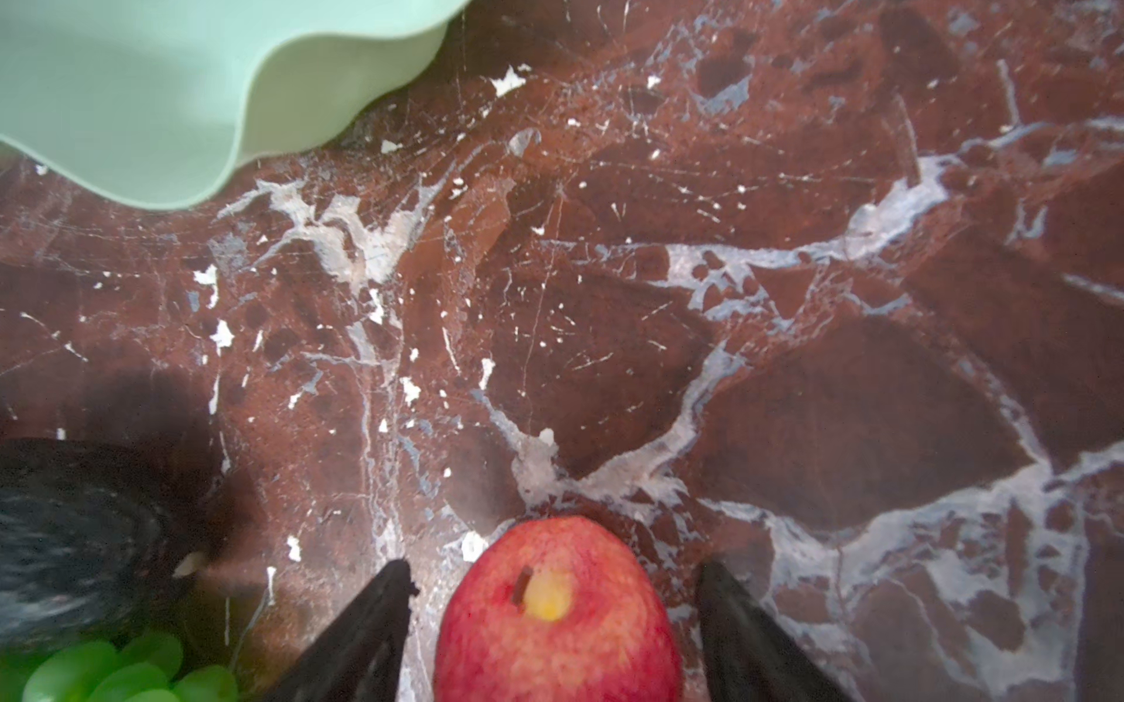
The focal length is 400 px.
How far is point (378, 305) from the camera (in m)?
0.14
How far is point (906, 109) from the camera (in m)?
0.12
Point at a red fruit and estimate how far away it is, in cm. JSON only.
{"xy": [556, 627], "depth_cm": 8.2}
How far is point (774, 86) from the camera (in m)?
0.13
